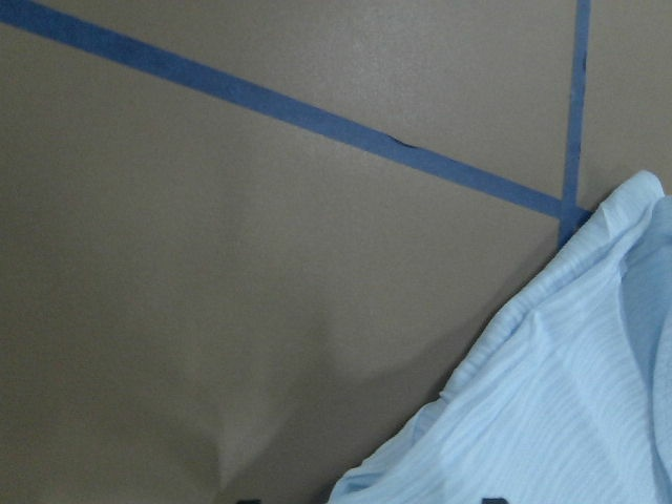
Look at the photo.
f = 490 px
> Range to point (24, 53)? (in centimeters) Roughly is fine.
15cm
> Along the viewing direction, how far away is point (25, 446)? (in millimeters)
138mm
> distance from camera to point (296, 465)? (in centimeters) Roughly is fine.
17cm
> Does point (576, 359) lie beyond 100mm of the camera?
Yes
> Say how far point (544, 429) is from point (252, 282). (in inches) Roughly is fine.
5in
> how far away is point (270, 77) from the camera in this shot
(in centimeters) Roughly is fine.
18cm
